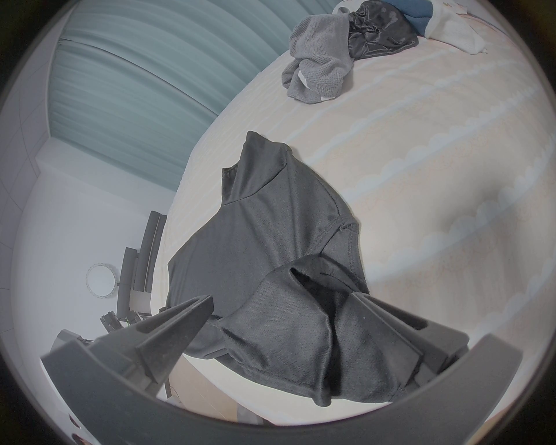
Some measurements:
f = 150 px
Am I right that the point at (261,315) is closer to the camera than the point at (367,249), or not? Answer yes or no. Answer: no
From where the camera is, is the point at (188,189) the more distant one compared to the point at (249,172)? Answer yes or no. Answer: yes
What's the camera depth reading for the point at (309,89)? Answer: 8.4 inches
